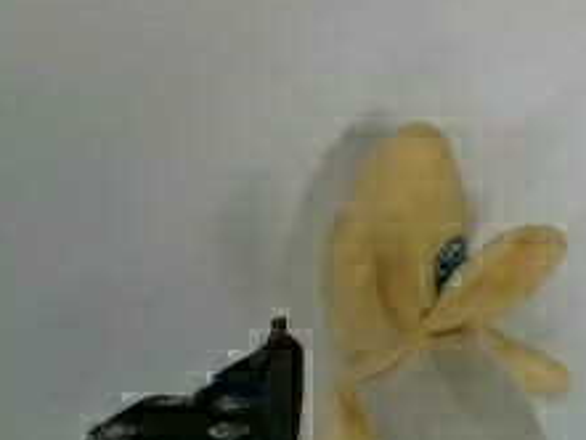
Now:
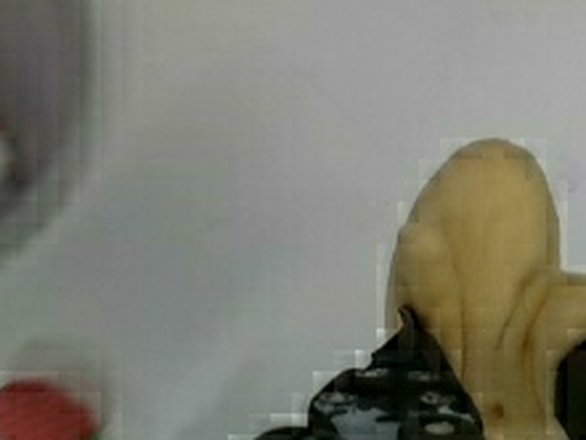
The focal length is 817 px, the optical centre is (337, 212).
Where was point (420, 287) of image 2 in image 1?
moved
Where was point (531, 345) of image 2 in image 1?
moved
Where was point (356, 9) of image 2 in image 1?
out of view
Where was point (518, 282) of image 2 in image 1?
moved
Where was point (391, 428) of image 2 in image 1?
on the gripper
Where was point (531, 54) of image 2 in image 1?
out of view
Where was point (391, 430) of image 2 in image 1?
on the gripper
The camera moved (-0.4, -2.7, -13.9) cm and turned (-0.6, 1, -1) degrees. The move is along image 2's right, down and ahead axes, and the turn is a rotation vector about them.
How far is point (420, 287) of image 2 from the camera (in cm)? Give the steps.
Same point in image 1: it moved, so can't triangulate
Depth by eye ≈ 16.9 cm
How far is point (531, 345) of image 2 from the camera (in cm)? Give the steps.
Same point in image 1: it moved, so can't triangulate
Depth by eye ≈ 16.3 cm
